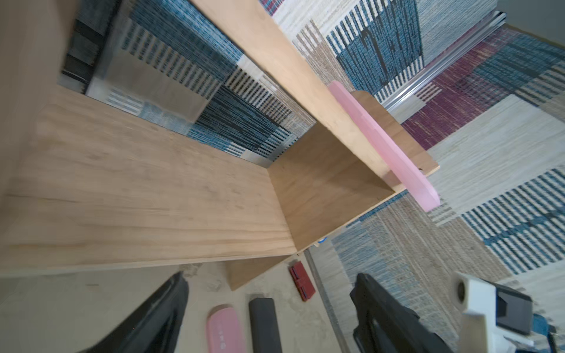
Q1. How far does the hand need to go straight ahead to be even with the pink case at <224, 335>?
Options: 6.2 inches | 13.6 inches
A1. 6.2 inches

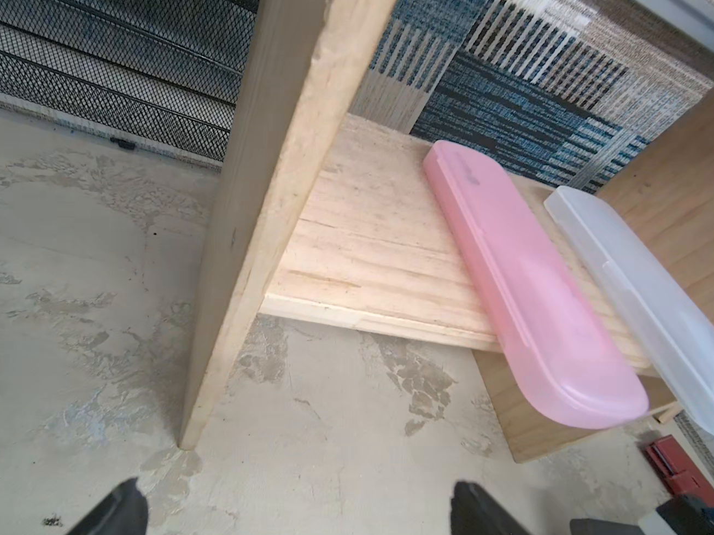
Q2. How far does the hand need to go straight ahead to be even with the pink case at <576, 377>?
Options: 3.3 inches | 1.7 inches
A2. 3.3 inches

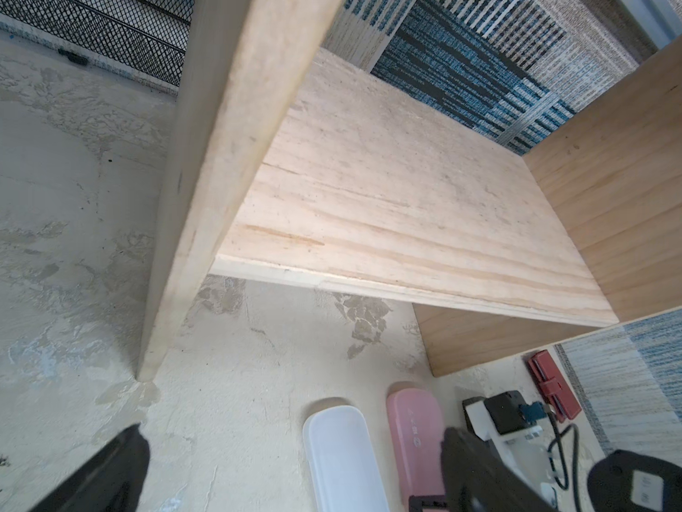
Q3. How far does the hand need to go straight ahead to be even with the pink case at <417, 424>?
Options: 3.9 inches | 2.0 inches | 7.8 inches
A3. 7.8 inches

